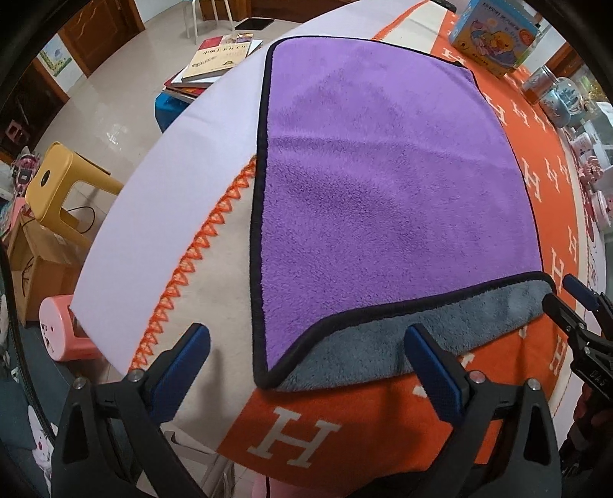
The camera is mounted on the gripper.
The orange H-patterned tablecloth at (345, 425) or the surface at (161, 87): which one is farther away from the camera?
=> the surface at (161, 87)
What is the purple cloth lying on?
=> A table with a patterned covering
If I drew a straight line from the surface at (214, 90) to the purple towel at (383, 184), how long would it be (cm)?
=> 17.4 cm
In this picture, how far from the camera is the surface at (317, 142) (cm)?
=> 15.2 cm
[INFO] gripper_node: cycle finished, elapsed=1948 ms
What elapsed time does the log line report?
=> 1948 ms
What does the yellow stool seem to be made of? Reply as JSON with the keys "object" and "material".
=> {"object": "yellow stool", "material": "plastic"}
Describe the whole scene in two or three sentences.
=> A purple cloth with a black border lies on a table, with one edge folded over to show a grey underside. The table has an orange and beige covering patterned with letter H shapes, and black gripper fingers reach in from the bottom and right edges. Around the table are a yellow stool, a pink stool and a stack of books.
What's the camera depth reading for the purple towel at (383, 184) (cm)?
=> 15.1 cm
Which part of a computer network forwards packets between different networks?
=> A router
